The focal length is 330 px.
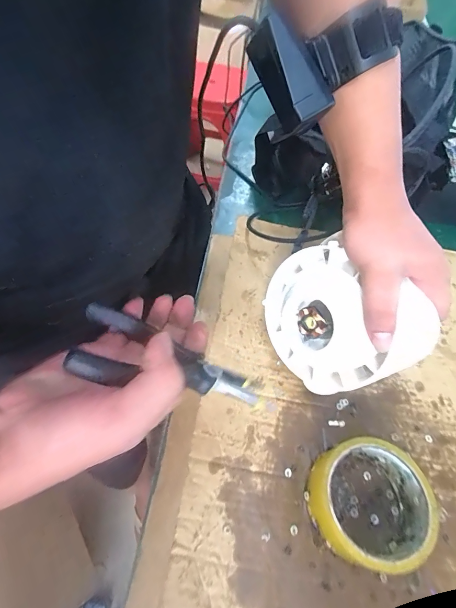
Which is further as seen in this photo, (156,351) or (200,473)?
(200,473)

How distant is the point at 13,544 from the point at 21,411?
0.590m

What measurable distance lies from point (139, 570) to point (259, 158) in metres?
0.502

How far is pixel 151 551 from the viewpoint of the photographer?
27.2 centimetres

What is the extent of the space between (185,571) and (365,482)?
172 mm

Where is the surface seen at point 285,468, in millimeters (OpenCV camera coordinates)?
(53, 152, 304)

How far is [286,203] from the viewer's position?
48.6cm

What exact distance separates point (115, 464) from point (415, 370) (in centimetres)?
60.9

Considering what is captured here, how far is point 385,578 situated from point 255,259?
1.091 feet

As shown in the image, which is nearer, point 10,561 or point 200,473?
point 200,473

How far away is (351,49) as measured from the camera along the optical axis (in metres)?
0.214

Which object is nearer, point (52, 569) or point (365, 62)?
point (365, 62)

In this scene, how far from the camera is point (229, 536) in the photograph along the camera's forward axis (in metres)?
0.275

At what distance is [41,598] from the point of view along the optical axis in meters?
0.540

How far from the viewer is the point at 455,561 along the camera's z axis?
274mm

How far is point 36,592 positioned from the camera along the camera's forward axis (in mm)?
542

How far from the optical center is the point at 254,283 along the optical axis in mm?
406

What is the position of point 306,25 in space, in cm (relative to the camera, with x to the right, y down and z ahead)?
(5.3, -18.7, 22.2)

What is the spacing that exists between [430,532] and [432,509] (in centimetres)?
1.6

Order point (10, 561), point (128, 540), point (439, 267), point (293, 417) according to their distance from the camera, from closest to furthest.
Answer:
1. point (439, 267)
2. point (293, 417)
3. point (10, 561)
4. point (128, 540)

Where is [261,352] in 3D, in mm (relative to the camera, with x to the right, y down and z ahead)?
(37, 53, 364)

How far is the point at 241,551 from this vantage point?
0.270 m

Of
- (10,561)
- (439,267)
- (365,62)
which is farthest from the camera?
(10,561)
